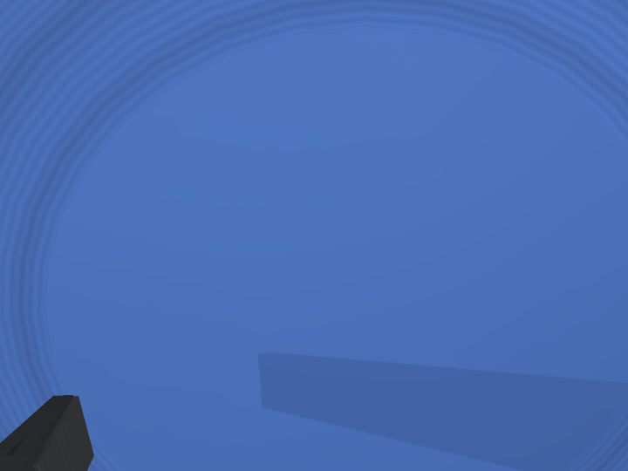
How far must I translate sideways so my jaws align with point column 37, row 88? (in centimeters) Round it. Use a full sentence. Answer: Measured sideways from the fingers, the position of point column 37, row 88 is 6 cm to the left.
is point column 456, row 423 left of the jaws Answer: no
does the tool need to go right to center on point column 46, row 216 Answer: no
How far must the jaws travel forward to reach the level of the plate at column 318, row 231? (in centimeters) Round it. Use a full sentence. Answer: The approach depth from the fingertips to the plate at column 318, row 231 is about 2 cm.
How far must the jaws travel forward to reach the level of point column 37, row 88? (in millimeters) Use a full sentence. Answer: The gripper's remaining advance to be level with point column 37, row 88 is 17 mm.
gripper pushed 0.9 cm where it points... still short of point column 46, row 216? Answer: yes
